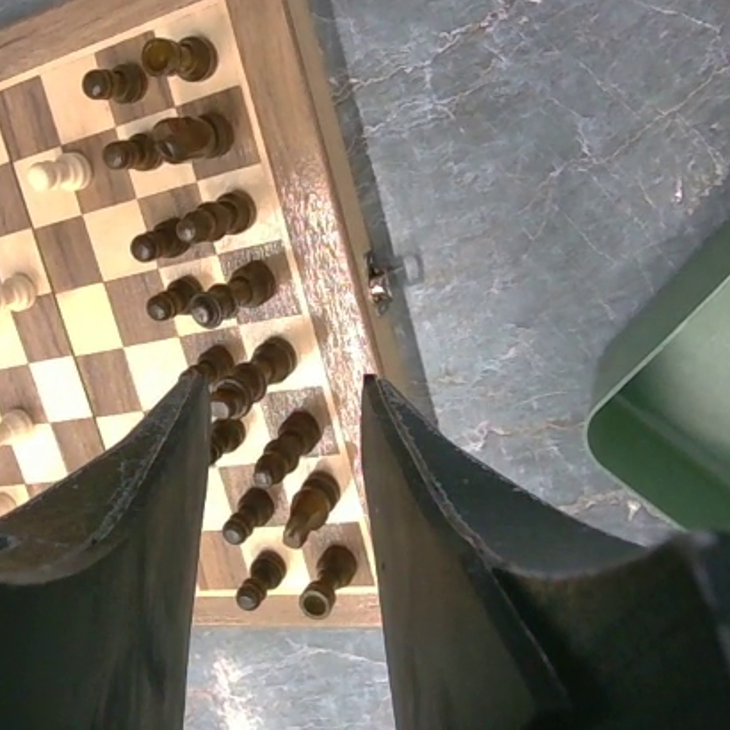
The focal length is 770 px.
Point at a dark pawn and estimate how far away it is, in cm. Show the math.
Pixel: (337, 565)
Opposite edges: (311, 616), (347, 548)
Span in the image = sqrt((347 - 311)^2 + (616 - 548)^2) = 77 px
Actual span: about 3.2 cm
Distance from the camera = focal length * actual span / span in the image = 770 * 3.2 / 77 = 32.0 cm
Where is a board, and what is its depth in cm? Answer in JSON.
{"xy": [79, 360], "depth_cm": 35.7}
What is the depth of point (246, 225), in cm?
30.2
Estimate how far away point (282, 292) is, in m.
0.309
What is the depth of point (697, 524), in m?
0.247
